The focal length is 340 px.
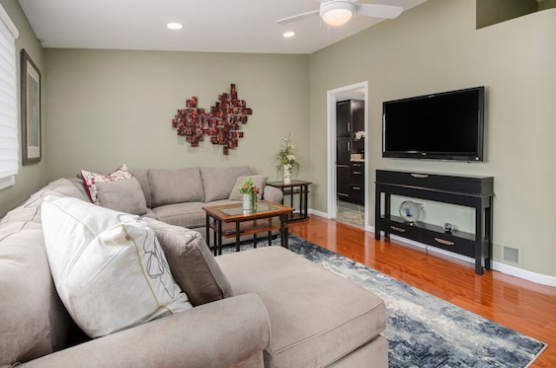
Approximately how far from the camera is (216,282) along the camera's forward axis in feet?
4.02

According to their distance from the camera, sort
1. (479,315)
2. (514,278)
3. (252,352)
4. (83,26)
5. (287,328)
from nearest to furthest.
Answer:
(252,352), (287,328), (479,315), (514,278), (83,26)

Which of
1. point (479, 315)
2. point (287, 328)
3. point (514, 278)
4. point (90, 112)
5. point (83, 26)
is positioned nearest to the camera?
point (287, 328)

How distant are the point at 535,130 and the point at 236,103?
377cm

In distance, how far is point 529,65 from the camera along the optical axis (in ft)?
9.30

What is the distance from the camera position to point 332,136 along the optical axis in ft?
17.4

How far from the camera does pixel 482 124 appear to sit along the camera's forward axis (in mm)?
3110

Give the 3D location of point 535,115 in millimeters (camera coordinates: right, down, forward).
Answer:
(2185, -579, 2841)

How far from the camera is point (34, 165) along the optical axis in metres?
3.56

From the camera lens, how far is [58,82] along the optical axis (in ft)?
14.4

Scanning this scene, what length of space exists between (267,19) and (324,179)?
2616 mm

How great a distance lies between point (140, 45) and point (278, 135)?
7.83 feet

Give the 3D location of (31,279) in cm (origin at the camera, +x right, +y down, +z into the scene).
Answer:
(-70, 27, 96)

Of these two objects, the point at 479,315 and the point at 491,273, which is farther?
the point at 491,273

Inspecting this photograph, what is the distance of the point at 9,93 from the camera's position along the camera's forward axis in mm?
2448

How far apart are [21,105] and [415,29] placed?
4013mm

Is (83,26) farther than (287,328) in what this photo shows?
Yes

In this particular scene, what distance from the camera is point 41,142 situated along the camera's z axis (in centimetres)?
411

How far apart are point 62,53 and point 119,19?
1404mm

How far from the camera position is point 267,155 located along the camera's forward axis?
215 inches

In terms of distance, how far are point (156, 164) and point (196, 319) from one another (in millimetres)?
4158

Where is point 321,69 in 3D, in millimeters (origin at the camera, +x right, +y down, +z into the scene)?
(694, -1832, 5336)

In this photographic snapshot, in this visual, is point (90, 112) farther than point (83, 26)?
Yes
